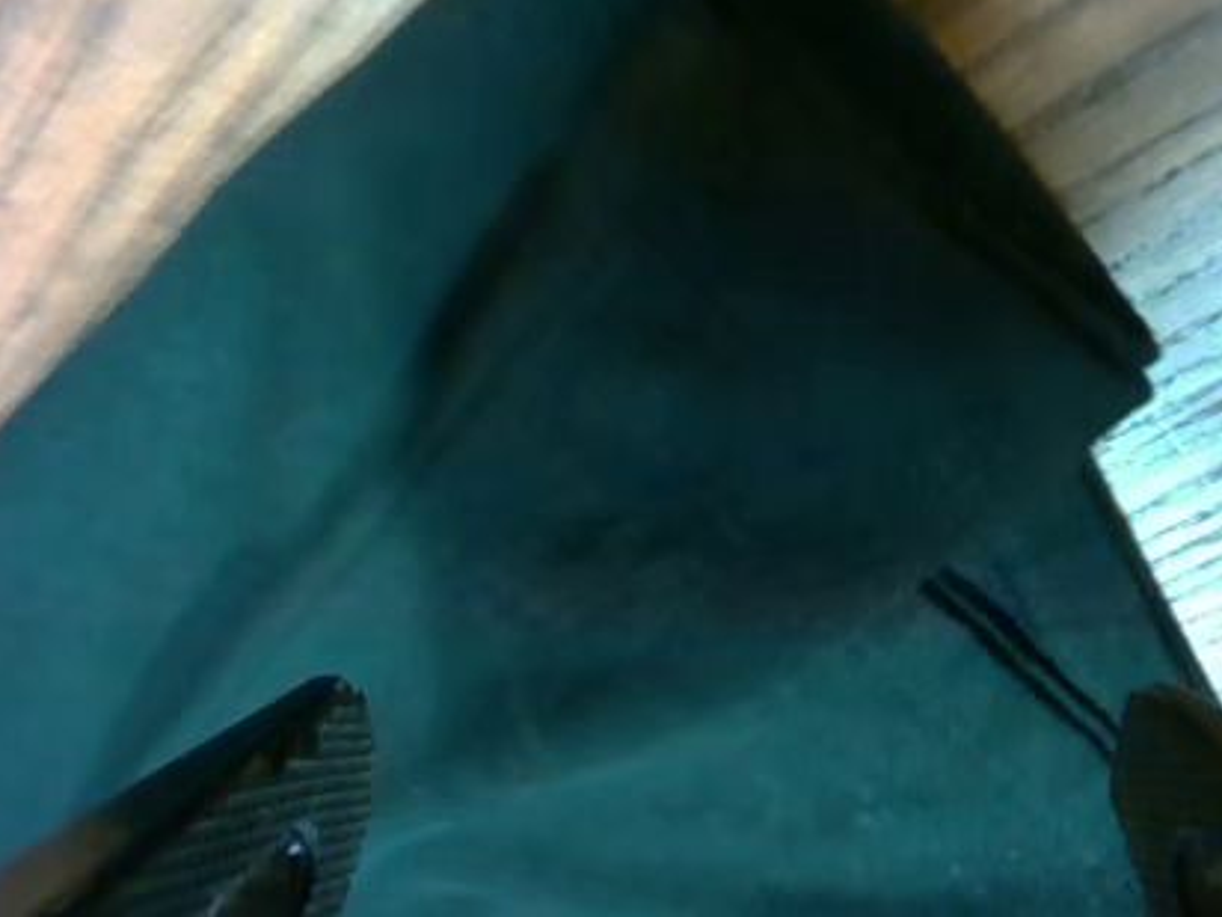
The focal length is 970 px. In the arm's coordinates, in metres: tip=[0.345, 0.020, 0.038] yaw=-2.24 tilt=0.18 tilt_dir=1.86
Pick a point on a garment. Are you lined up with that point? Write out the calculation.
Garment: pixel (636, 348)
Spot straight below the gripper: (775, 471)
Gap right in the picture: about -0.018 m
Gap up in the picture: about 0.016 m
Picture right, in the arm's axes = (cos(yaw), sin(yaw)) = (cos(-2.24), sin(-2.24)) = (-0.620, -0.784)
Picture up, in the arm's axes = (-sin(yaw), cos(yaw)) = (0.784, -0.620)
Move = gap right * picture right + gap up * picture up = -0.018 * (-0.620, -0.784) + 0.016 * (0.784, -0.620) = (0.024, 0.004) m
New position = tip + move = (0.345, 0.020) + (0.024, 0.004) = (0.369, 0.024) m
Length of the move = sqrt(0.024^2 + 0.004^2) = 0.024 m
Lined up (within 0.02 m)? 0.024 >= 0.02, so no
